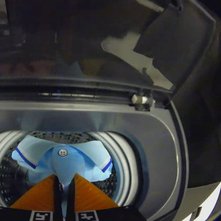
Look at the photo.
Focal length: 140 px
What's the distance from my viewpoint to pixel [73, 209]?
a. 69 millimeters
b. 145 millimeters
a. 69 millimeters

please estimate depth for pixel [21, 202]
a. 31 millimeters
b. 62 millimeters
b. 62 millimeters

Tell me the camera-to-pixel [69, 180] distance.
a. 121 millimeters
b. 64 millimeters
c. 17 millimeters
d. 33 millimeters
a. 121 millimeters

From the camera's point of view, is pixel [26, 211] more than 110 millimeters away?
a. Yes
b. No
b. No

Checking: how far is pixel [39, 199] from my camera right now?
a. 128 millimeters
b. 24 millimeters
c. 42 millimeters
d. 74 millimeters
d. 74 millimeters

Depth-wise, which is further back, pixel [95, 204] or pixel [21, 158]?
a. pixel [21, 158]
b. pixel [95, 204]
a. pixel [21, 158]

